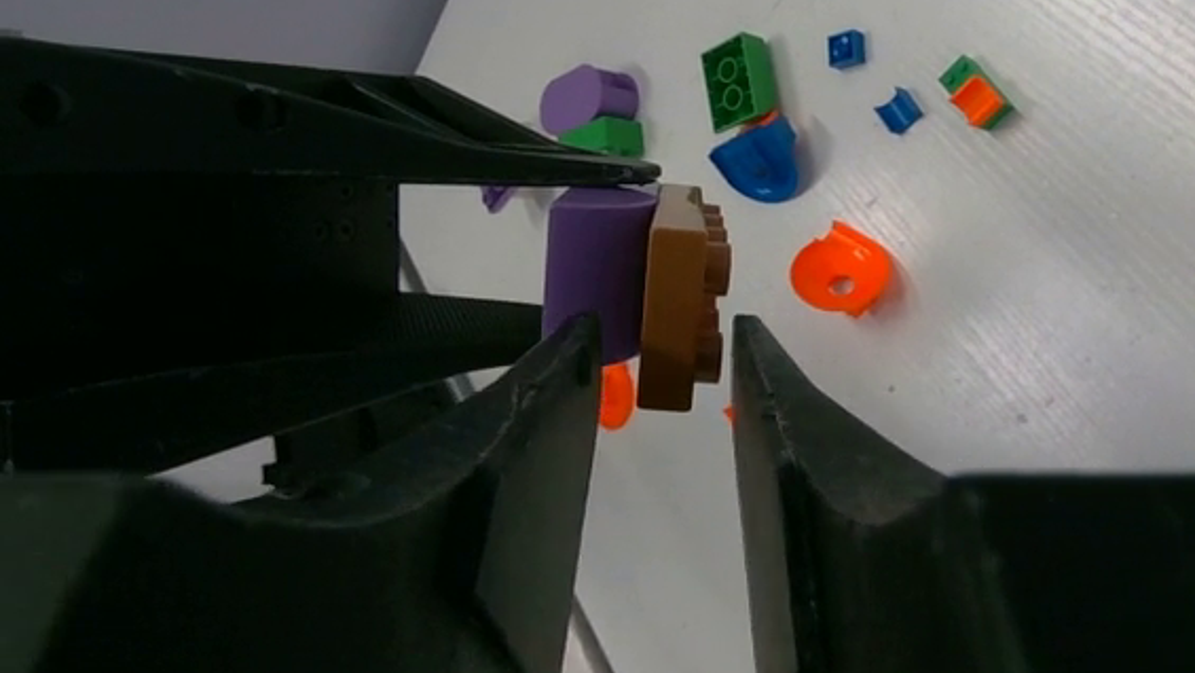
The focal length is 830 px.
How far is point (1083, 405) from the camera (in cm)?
33.8
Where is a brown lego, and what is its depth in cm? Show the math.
Pixel: (688, 274)
Endpoints: (646, 296), (715, 302)
Span in the image = sqrt((715 - 646)^2 + (302 - 296)^2) = 69 px
Real span: about 1.2 cm
Depth = focal length * real span / span in the image = 830 * 1.2 / 69 = 14.4 cm
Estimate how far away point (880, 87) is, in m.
0.410
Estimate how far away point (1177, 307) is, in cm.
31.6
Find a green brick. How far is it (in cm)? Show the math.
Pixel: (741, 81)
Endpoints: (731, 38), (747, 121)
Span in the image = sqrt((747 - 731)^2 + (121 - 38)^2) = 85 px
Real span: about 4.7 cm
Depth = focal length * real span / span in the image = 830 * 4.7 / 85 = 45.9 cm
